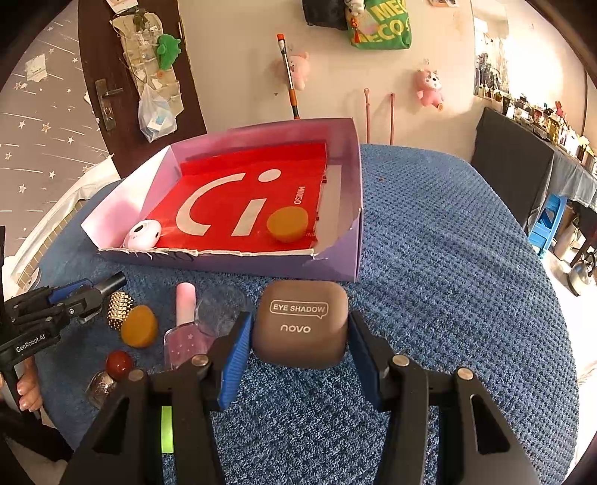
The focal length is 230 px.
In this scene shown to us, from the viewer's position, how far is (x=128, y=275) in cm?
21.0

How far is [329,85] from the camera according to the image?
1009 mm

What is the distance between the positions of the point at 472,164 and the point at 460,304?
5.142 feet

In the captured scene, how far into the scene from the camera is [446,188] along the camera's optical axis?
25.0 centimetres

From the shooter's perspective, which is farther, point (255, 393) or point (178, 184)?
point (178, 184)

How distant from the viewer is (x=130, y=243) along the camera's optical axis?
205 mm

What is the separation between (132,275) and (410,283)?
280mm

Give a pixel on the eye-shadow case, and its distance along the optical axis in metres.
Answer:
(300,323), 0.107 metres

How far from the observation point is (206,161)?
33.3 centimetres

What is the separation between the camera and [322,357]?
102mm

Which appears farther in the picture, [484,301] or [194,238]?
[194,238]

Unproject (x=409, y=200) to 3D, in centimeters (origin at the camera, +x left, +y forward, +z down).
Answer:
(-12.7, 23.6, -6.8)

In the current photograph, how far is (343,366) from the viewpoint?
12.9 centimetres

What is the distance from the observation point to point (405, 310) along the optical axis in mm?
148

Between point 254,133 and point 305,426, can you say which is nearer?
point 305,426

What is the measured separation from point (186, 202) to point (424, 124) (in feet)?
4.526

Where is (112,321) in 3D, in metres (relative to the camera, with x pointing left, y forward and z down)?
(0.170, 0.151, 0.057)

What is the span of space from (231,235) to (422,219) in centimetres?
19.9
